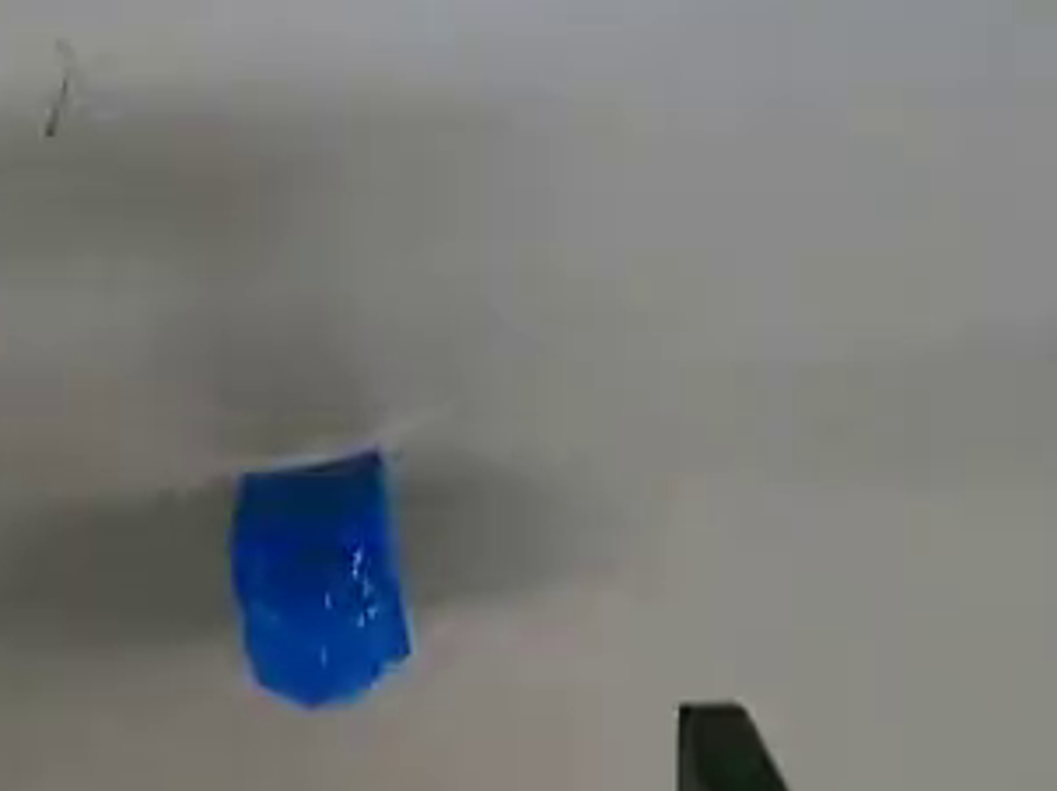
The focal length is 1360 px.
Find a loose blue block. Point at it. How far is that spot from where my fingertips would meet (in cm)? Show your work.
Where the fingertips would meet: at (329, 729), depth: about 15.6 cm
Loose blue block: at (316, 579), depth: about 24.7 cm
Ahead = object depth - fingertip depth = 24.7 - 15.6 = 9.1 cm
Right of the fingertips: about -0.7 cm
Down from the fingertips: about 0.5 cm
Total distance = sqrt(ahead^2 + right^2 + down^2) = sqrt(9.1^2 + (-0.7)^2 + 0.5^2) = 9.1 cm
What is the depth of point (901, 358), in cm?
29.0
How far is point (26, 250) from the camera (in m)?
0.278
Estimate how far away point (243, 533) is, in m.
0.260
